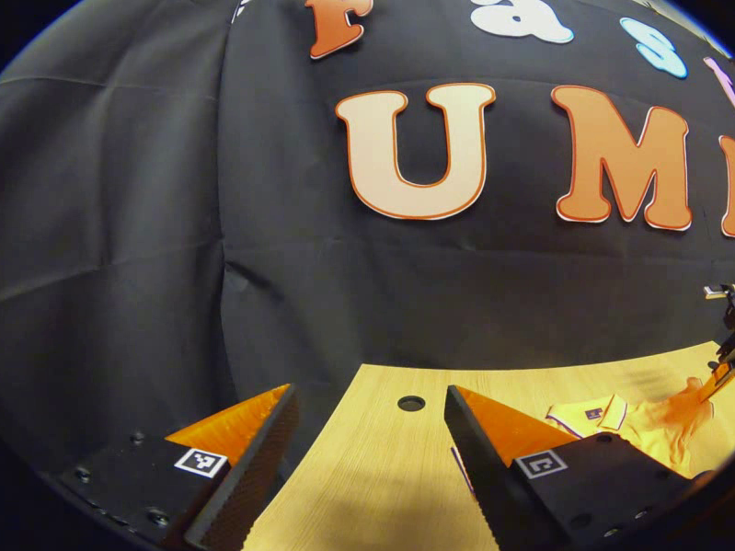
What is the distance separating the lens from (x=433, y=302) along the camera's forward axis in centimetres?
63.3

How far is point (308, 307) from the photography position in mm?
675

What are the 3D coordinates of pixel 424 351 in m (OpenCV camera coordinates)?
(0.137, 0.211, 0.681)

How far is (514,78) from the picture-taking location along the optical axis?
40.2 centimetres

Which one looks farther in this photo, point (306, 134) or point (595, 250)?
point (306, 134)

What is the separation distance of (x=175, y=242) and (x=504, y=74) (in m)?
0.775

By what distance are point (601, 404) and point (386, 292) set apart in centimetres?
54.8

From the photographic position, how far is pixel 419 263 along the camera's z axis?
614 mm

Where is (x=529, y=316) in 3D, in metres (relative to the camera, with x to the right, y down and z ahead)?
(0.354, 0.106, 0.571)

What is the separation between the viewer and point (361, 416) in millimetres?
498

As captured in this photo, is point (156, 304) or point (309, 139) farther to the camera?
point (309, 139)

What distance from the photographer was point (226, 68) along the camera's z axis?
0.505 metres

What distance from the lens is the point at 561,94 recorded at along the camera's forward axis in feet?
1.210

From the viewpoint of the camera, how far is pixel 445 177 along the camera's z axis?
1.749 ft

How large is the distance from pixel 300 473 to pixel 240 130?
30.61 inches

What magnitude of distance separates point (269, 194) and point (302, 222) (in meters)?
0.105

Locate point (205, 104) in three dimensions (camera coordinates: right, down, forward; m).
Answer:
(-0.387, -0.452, 0.503)

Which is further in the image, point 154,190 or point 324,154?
point 324,154

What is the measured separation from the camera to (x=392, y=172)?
56.7cm

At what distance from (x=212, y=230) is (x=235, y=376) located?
41.1cm

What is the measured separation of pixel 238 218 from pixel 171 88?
412 mm
